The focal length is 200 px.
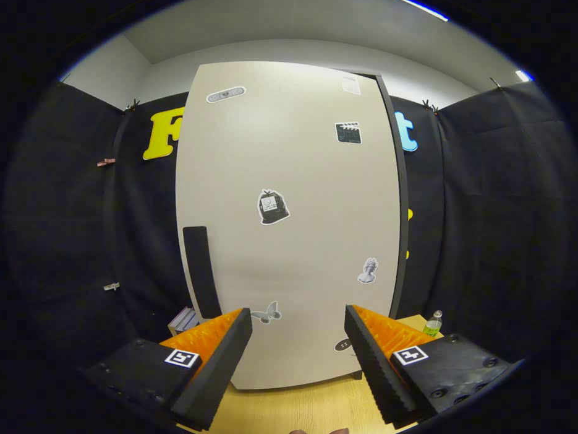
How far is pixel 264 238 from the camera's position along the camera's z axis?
0.286 m

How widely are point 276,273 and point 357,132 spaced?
0.929ft

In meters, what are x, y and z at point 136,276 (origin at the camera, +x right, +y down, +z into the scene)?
(-0.726, 0.308, 0.717)

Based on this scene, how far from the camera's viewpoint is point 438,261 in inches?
35.39

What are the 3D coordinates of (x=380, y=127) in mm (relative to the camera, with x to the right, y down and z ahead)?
(153, -176, 289)

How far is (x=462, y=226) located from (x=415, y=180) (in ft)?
1.263

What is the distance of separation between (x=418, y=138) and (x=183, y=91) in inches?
50.89

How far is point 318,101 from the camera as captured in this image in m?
0.283

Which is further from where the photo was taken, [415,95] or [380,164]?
[415,95]

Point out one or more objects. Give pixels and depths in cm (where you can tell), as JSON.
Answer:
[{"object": "wooden table", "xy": [300, 408]}, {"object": "small plastic bottle", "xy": [433, 324], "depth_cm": 43.0}, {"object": "dark vertical handle", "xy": [201, 272]}, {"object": "tall beige shoe cabinet", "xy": [293, 179], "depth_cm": 28.6}]

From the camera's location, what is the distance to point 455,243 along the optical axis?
804 millimetres

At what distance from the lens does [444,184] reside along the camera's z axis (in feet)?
2.875

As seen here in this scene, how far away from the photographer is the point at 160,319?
742mm

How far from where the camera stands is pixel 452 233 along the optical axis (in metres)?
0.827

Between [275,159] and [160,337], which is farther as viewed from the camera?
[160,337]

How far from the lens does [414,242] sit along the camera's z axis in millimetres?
900

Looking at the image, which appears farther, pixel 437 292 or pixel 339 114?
pixel 437 292

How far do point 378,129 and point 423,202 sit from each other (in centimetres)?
81.0
